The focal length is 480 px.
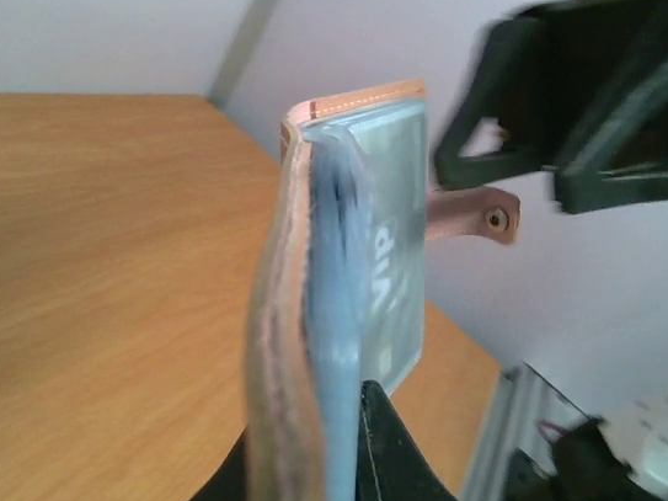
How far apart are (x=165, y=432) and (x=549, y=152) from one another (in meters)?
0.34

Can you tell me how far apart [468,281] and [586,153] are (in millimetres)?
679

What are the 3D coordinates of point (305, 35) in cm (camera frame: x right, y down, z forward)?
(-4.8, -36.3, 79.9)

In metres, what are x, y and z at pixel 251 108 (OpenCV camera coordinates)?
(-0.153, -0.262, 0.882)

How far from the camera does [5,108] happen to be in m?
0.56

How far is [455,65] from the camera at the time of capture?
0.71 metres

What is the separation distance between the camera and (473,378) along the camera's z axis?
68.5 cm

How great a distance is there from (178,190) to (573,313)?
1.990 feet

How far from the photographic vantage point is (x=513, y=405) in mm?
688

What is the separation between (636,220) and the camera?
0.67 metres

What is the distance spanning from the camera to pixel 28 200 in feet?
1.56

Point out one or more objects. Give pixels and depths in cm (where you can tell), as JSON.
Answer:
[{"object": "dark credit card", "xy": [390, 252], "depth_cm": 14.0}, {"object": "card holder", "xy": [283, 351]}]

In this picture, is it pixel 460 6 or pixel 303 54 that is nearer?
pixel 460 6

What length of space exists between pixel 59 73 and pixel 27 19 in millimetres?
90

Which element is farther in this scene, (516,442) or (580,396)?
(580,396)

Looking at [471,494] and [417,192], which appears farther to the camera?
[471,494]

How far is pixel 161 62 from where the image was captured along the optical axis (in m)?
0.75

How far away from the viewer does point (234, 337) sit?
1.626 feet
